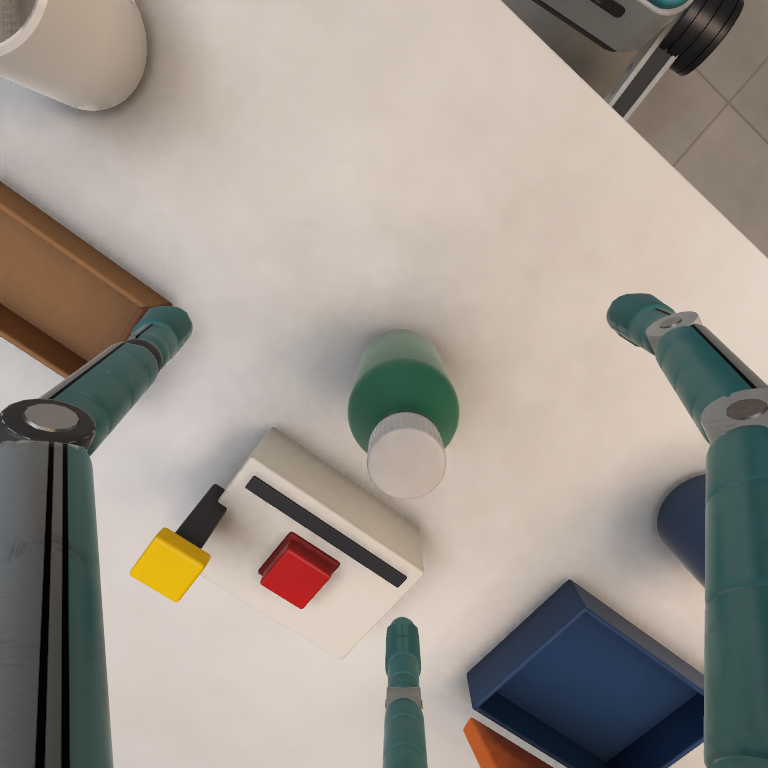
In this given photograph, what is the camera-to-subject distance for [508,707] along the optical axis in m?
0.35

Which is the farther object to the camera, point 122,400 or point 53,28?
point 53,28

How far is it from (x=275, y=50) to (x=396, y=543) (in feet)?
0.97

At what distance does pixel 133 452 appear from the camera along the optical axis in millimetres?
307

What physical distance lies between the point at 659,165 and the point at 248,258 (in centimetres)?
24.7

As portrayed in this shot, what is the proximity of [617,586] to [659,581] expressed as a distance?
0.03 meters

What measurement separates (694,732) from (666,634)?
7.7 centimetres

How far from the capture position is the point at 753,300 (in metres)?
0.27

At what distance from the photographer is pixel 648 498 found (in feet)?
1.01

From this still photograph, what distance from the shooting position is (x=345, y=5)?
0.23m

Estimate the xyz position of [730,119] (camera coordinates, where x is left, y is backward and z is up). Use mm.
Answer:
(-693, -870, 529)

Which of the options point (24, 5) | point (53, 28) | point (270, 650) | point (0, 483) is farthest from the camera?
point (270, 650)

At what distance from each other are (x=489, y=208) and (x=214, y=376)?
0.20 meters

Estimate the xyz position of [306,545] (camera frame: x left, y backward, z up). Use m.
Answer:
(0.047, -0.265, -0.098)

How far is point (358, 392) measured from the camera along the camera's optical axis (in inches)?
7.55

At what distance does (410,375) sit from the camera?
18.6cm

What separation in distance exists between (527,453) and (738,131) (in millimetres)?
1009

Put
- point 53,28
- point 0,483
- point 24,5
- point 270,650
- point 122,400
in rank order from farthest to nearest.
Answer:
1. point 270,650
2. point 24,5
3. point 53,28
4. point 122,400
5. point 0,483

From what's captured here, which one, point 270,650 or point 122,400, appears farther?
point 270,650

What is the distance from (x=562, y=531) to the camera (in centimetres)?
31.8

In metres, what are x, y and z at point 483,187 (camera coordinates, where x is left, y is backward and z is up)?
(-0.058, -0.254, 0.115)

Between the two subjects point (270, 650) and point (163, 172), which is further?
point (270, 650)

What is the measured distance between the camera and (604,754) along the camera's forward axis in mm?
373
